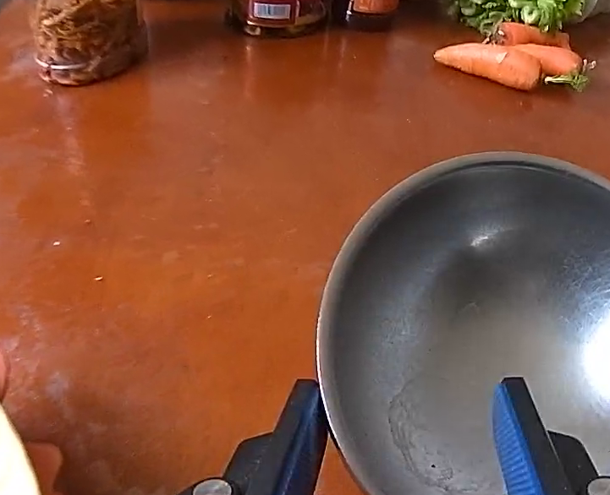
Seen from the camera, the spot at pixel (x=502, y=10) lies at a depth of 45.4 cm.
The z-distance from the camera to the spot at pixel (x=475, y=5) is 45.9 cm.
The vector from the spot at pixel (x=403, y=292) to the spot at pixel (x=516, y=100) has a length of 33.4 cm.
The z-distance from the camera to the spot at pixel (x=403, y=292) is 13.5 cm.
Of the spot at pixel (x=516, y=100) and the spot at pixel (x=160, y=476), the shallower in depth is the spot at pixel (x=160, y=476).
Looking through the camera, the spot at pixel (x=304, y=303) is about 26.3 cm away.
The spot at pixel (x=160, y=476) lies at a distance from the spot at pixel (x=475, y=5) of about 48.4 cm.
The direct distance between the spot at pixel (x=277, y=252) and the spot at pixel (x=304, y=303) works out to 3.5 cm.
